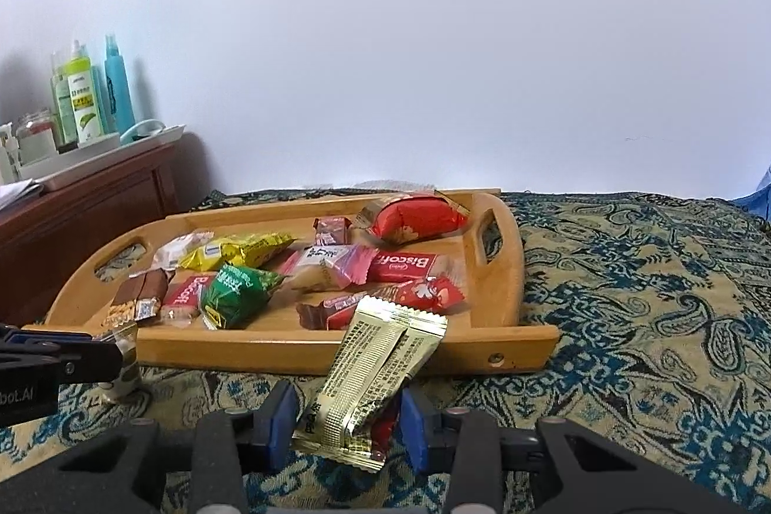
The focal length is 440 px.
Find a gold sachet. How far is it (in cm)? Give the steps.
Position in the image: (390, 341)
Opposite edges: (333, 459), (405, 306)
Span in the image = sqrt((405 - 333)^2 + (459 - 306)^2) = 169 px
Physical span: about 5.9 cm
Distance = focal length * physical span / span in the image = 440 * 5.9 / 169 = 15.4 cm
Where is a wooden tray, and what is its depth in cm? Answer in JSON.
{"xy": [485, 341], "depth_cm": 19.9}
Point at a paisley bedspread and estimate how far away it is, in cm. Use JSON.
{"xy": [686, 314], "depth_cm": 22.7}
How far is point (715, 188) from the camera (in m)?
0.47
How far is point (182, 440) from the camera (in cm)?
8.4
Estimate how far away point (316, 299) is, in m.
0.29
